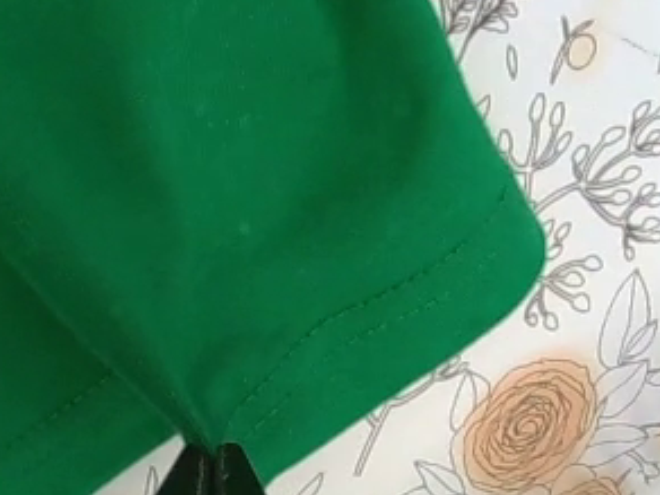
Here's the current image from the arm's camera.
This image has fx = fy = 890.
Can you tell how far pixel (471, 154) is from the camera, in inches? 6.9 in
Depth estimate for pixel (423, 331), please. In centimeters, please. 18.4 cm
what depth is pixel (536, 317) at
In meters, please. 0.208 m
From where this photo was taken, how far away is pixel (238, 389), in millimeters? 169 mm
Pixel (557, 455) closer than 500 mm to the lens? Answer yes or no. yes
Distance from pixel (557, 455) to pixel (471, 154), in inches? 3.7 in
